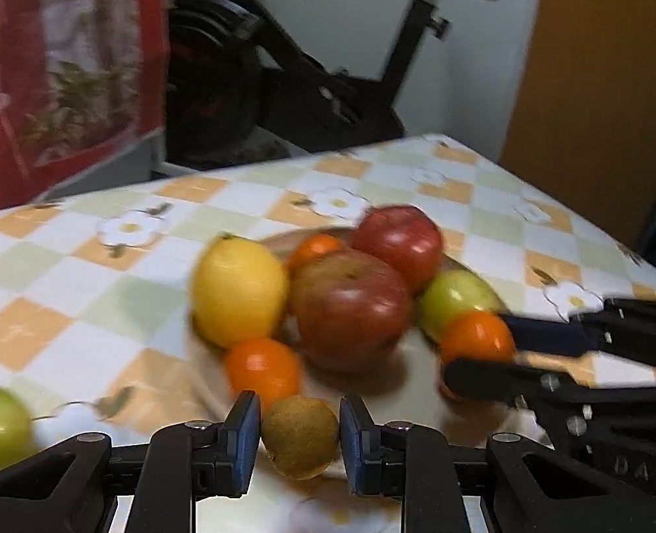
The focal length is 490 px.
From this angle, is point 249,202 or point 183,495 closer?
point 183,495

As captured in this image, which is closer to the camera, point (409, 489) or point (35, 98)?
point (409, 489)

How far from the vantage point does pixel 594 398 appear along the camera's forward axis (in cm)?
14.7

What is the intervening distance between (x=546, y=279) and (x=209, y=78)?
1.12m

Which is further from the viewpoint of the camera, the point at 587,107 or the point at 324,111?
the point at 324,111

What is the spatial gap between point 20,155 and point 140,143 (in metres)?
0.40

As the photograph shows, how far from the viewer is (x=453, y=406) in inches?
10.02

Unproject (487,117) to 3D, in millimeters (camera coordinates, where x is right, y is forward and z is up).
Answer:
(464, 1328, 432)

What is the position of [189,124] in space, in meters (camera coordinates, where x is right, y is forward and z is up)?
(-0.396, 1.337, 0.412)

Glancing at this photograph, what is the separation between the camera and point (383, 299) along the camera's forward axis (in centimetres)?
23.8

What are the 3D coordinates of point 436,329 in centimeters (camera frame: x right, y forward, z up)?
(6.3, 27.9, -3.6)

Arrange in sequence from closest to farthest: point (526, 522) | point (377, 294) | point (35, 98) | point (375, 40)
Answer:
point (526, 522)
point (377, 294)
point (35, 98)
point (375, 40)

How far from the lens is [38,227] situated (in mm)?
357

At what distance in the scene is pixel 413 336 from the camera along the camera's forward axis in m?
0.29

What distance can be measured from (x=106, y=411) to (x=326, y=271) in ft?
0.45

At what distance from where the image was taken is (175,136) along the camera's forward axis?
1368mm

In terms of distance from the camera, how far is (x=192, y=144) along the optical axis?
136.9cm

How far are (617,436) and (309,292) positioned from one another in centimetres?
15.6

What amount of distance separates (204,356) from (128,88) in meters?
1.05

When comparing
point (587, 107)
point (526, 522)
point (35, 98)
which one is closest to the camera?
point (526, 522)

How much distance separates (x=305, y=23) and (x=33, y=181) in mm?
908

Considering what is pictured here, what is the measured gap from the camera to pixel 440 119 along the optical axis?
4.528ft

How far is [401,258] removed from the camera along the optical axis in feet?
0.91
